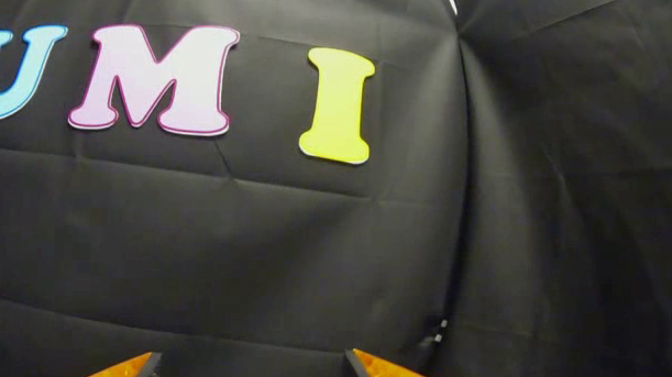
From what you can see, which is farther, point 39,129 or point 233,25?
point 233,25

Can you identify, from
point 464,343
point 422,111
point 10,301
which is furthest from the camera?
point 422,111

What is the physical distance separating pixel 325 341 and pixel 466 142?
62.7cm

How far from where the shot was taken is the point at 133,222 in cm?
61.5

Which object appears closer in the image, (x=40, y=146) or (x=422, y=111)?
(x=40, y=146)

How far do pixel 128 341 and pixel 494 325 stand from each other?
2.552 feet

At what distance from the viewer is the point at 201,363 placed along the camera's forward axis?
0.600m

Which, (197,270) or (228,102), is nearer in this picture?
(197,270)

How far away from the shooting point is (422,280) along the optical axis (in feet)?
2.533

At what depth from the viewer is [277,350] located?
649 mm

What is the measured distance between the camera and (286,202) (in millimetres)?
710

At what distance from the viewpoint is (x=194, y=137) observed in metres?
0.680

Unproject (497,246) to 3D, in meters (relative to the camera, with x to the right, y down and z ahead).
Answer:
(0.370, 0.139, 0.748)

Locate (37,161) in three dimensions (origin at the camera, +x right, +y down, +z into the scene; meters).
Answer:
(-0.620, -0.083, 0.572)

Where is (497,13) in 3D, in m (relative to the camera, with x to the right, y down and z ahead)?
(0.459, -0.530, 0.785)

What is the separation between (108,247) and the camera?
591mm

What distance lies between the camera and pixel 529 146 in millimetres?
733

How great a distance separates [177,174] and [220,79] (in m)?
0.256

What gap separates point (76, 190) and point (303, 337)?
0.582 metres

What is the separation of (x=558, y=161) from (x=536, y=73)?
23.5 centimetres

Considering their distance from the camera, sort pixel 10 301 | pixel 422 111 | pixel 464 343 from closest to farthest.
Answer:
pixel 10 301
pixel 464 343
pixel 422 111

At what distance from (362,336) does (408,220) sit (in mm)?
303

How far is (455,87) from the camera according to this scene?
0.885m
